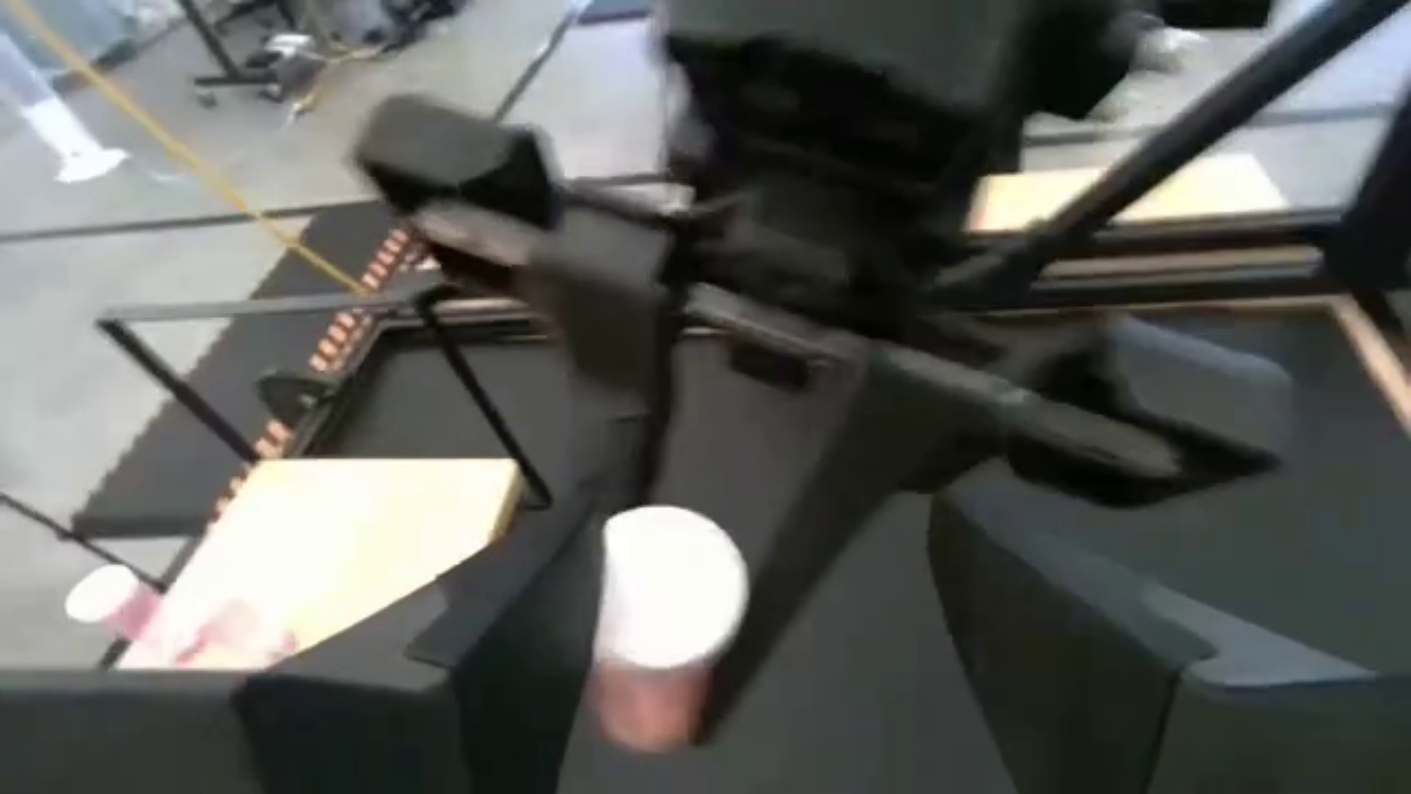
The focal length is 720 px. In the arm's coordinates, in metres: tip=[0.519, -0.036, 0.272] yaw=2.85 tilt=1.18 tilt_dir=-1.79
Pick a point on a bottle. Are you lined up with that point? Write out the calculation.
Bottle: at (658, 629)
Spot straight below the gripper: (790, 598)
Gap right in the image ≈ -0.017 m
Gap up in the image ≈ -0.016 m
Image right, in the arm's axes = (cos(yaw), sin(yaw)) = (cos(2.85), sin(2.85)) = (-0.958, 0.287)
Image up, in the arm's axes = (-sin(yaw), cos(yaw)) = (-0.287, -0.958)
Move = gap right × image right + gap up × image up = -0.017 × (-0.958, 0.287) + (-0.016) × (-0.287, -0.958) = (0.021, 0.010) m
New position = tip + move = (0.519, -0.036) + (0.021, 0.010) = (0.540, -0.026) m
Length of the move = √(0.021² + 0.010²) = 0.023 m
Lined up (within 0.02 m)? 0.023 ≥ 0.02, so no
